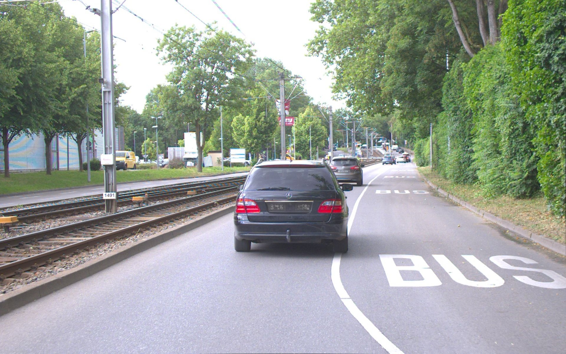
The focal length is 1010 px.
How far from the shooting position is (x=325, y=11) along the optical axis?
2662 inches

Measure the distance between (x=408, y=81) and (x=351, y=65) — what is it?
20942 mm

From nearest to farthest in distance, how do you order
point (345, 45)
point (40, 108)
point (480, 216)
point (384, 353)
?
point (384, 353) < point (480, 216) < point (345, 45) < point (40, 108)

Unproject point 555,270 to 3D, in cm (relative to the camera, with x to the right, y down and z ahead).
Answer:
(371, 131, 1364)

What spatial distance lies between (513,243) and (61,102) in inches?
2017

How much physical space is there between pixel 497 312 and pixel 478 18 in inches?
1381

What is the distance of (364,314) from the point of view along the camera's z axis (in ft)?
32.1

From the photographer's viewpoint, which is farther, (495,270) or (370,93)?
(370,93)

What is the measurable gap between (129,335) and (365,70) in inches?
2030

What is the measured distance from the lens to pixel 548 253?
1608 centimetres

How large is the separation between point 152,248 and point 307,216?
10.0 feet

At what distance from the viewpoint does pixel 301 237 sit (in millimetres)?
14410

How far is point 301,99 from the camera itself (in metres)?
74.9

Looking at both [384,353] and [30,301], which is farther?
[30,301]

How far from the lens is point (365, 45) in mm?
60757

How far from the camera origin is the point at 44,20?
65912 millimetres

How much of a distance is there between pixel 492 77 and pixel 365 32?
104ft

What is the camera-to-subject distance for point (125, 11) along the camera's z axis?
90.8ft

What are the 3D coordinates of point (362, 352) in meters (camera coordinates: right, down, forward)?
(0.63, 1.39, 7.90)

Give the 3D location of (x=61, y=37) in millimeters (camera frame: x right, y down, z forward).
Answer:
(-14556, -8923, 66827)

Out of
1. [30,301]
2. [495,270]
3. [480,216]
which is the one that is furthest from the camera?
[480,216]

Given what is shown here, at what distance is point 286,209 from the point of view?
47.7 feet

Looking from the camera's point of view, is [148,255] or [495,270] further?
[148,255]
